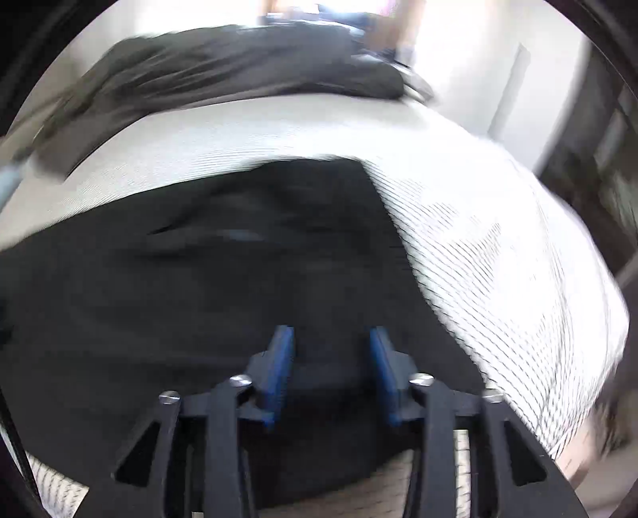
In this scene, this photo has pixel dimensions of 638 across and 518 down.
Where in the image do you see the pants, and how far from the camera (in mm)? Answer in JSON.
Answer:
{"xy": [199, 279], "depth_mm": 147}

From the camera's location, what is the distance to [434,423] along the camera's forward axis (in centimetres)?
5.2

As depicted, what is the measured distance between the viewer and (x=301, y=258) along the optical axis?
0.538ft

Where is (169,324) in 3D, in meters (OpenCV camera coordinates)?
(-0.097, 0.036, 0.122)

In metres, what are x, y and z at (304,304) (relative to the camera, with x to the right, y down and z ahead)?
(-0.014, 0.023, 0.142)

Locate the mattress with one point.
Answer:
[478,239]

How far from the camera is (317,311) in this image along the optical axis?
0.458 feet

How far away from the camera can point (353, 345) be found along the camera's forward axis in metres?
0.129

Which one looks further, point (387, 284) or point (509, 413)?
point (387, 284)

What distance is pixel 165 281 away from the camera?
0.141m

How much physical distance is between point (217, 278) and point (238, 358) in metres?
0.059

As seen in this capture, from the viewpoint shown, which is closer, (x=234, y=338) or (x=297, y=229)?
(x=234, y=338)

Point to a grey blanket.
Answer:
[239, 67]

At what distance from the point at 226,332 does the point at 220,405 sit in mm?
73

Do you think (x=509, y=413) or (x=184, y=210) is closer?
(x=509, y=413)

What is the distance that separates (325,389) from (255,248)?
0.105 m

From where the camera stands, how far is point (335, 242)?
178 mm

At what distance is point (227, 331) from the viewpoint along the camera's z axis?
0.127 meters

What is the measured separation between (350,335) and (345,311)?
0.050ft

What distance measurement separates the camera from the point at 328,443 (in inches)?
3.86
